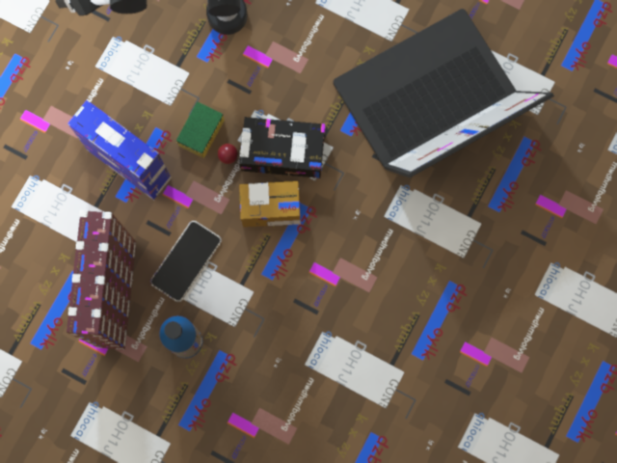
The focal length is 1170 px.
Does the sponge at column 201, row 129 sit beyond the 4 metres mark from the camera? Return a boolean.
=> False
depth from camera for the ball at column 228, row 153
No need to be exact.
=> 2.3 metres
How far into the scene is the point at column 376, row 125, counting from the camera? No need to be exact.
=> 2.3 metres
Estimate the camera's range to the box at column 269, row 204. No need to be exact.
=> 2.2 metres
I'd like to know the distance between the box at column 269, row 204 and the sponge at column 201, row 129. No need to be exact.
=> 0.2 metres
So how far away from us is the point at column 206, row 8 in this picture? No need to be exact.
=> 2.3 metres
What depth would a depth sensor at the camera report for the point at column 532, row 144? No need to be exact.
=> 2.3 metres
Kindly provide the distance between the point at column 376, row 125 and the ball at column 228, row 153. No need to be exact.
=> 0.3 metres
